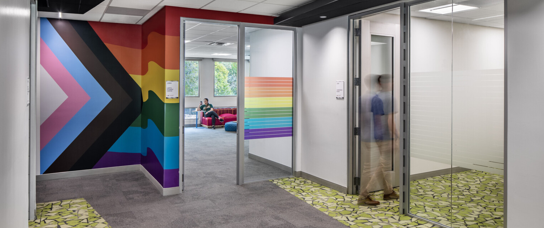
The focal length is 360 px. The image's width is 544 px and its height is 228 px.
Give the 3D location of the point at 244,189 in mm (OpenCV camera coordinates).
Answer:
(-384, 1042, 5056)

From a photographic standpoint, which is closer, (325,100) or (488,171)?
(488,171)

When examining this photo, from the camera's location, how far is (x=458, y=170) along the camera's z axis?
11.3 feet

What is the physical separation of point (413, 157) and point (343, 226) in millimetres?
1050

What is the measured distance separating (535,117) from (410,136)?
1.26 m

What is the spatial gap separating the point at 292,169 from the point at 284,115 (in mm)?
866

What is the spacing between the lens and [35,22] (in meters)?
3.88

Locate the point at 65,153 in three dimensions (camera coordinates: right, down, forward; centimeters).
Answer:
(-320, 61, 566)

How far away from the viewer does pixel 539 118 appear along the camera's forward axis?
2.73 metres

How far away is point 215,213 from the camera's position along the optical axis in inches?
161

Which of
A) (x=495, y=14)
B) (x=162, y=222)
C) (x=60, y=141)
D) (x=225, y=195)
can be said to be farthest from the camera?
(x=60, y=141)

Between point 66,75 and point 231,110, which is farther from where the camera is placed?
point 231,110

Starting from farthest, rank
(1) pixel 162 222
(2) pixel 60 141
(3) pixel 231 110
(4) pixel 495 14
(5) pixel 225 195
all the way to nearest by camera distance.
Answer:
(3) pixel 231 110
(2) pixel 60 141
(5) pixel 225 195
(1) pixel 162 222
(4) pixel 495 14

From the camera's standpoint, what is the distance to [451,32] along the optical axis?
3413 mm

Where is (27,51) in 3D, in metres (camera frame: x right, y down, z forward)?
(-1.75, -0.45, 2.62)

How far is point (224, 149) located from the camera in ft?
27.6

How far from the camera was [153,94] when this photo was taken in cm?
534

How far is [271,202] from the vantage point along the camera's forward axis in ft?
14.7

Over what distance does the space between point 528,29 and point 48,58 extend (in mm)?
5917

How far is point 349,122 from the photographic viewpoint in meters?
4.70

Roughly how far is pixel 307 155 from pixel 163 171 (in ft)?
6.90

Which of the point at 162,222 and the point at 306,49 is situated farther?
the point at 306,49

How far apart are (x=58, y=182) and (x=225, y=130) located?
649 centimetres
